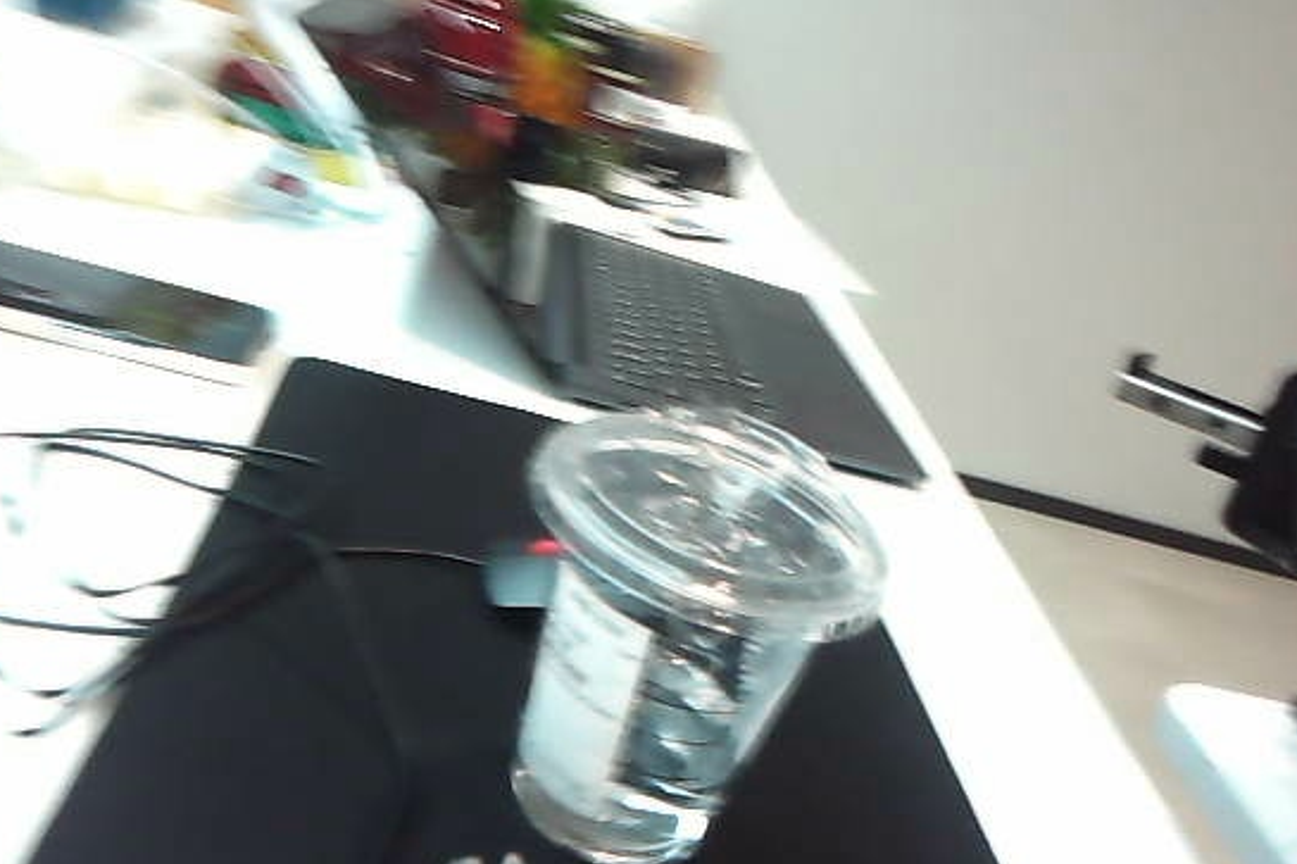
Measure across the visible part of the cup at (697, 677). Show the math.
Actual span ≈ 13.2 cm
Endpoints: (688, 855), (713, 410)
Apparent span = sqrt((713 - 688)^2 + (855 - 410)^2) = 446 px
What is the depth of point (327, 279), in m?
0.646
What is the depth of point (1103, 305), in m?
2.148
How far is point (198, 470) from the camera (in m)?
0.428
